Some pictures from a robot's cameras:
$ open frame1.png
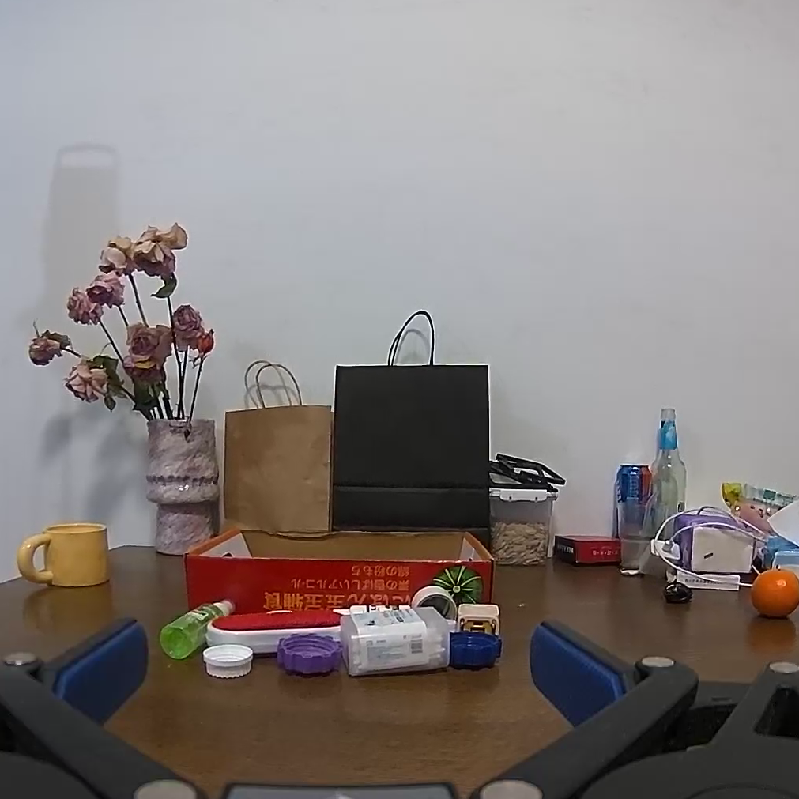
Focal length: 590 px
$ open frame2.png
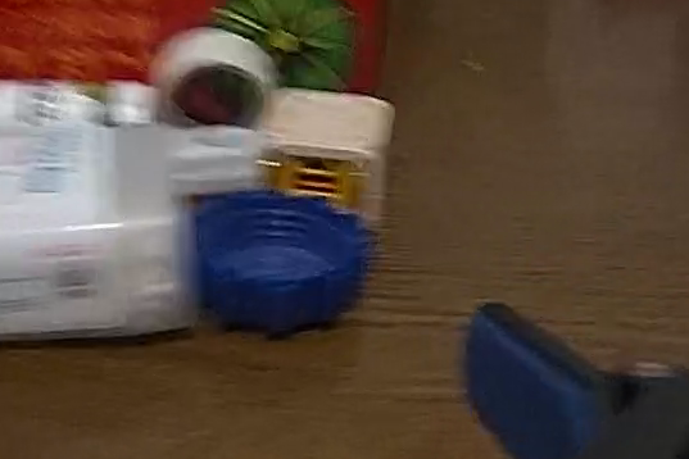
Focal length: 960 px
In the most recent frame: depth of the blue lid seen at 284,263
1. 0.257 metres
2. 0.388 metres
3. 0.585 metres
1. 0.257 metres
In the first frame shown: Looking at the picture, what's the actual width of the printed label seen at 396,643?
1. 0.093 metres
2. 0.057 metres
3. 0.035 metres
2. 0.057 metres
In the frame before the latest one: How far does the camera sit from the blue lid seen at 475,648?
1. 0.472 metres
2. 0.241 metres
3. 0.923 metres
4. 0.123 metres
1. 0.472 metres
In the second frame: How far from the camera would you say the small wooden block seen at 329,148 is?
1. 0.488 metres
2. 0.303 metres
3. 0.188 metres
2. 0.303 metres
